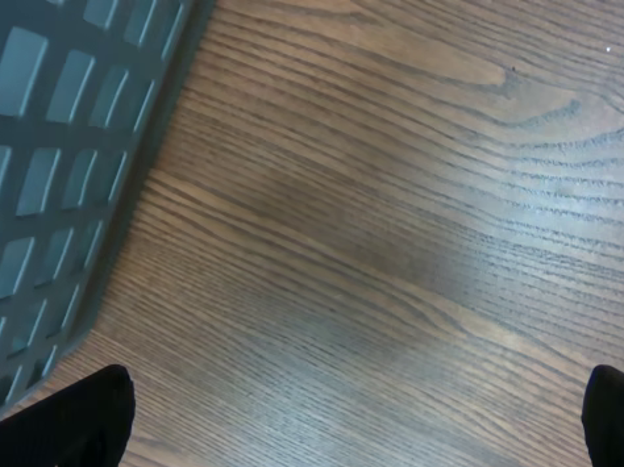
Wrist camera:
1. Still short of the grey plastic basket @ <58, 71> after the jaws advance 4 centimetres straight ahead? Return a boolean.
true
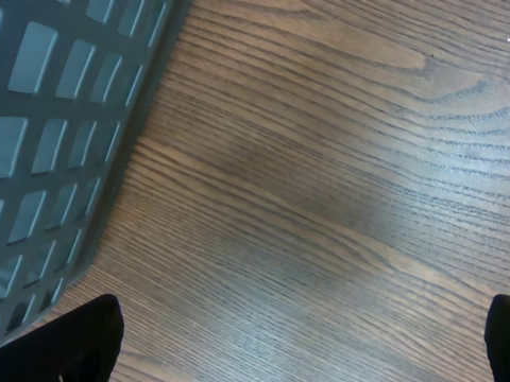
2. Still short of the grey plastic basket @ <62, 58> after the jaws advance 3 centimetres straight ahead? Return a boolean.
true
